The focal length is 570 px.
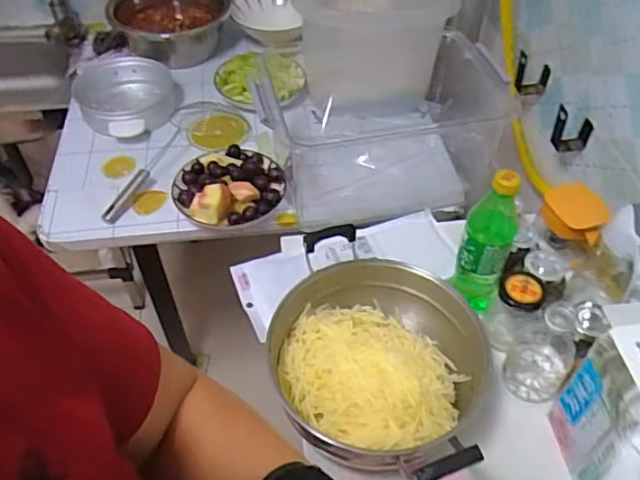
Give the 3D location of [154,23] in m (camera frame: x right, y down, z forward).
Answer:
(-0.375, -0.491, 1.286)

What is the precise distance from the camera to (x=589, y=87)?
88.2 centimetres

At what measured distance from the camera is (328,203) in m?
0.945

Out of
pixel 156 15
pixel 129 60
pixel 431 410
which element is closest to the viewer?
pixel 431 410

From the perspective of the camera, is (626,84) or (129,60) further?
(129,60)

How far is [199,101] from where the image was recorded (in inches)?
42.71

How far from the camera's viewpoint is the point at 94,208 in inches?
37.38

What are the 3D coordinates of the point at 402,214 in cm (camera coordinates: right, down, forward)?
(13.3, -4.2, 91.7)

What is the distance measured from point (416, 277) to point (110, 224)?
1.645 ft

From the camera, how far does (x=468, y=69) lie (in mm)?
1004

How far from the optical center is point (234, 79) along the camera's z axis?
44.18 inches

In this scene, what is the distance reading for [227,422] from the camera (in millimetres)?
381

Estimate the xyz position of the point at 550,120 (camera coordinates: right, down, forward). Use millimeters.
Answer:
(417, -217, 1025)

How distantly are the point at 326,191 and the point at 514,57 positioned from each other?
17.81 inches

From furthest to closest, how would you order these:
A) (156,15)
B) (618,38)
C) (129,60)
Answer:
(156,15), (129,60), (618,38)

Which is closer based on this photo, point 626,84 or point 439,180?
point 626,84

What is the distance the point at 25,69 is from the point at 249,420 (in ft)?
4.620

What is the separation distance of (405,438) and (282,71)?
2.667ft

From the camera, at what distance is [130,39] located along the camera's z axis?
1192mm

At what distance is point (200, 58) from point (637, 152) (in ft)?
2.886

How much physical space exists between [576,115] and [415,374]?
0.547m

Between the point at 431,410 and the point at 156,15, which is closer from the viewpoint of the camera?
the point at 431,410

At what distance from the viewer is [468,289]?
78.1 centimetres
